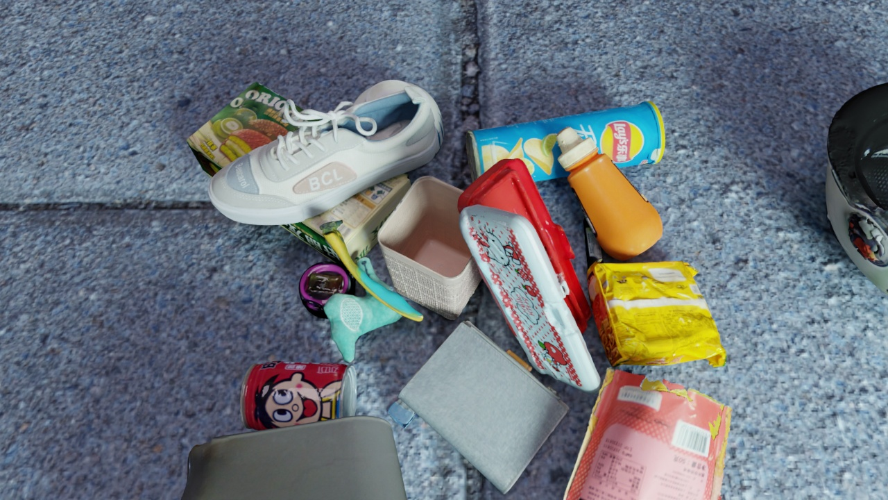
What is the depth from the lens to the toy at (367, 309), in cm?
63.2
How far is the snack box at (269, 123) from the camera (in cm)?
71.8
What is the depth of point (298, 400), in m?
0.554
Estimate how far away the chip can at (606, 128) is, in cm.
71.8
